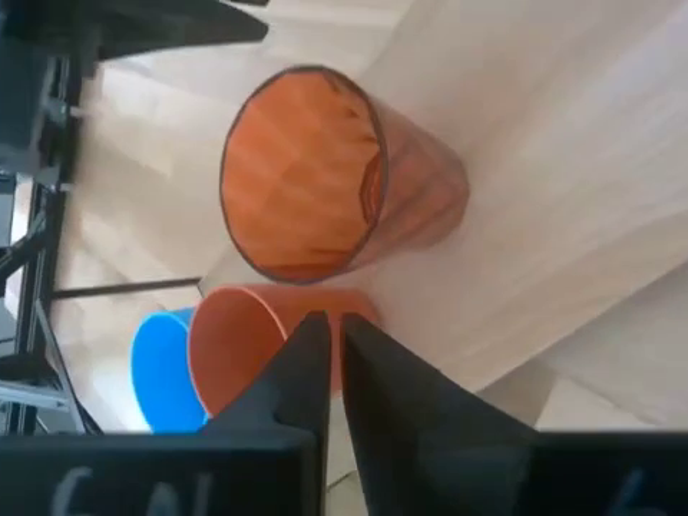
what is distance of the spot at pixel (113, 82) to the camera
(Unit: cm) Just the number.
55.9
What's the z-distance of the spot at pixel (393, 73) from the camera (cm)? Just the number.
28.9
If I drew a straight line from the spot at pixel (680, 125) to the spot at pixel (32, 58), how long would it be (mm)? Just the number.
270
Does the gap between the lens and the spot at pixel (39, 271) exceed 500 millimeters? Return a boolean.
true
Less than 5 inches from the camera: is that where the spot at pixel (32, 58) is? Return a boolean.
false
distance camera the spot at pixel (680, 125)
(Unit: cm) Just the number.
21.4
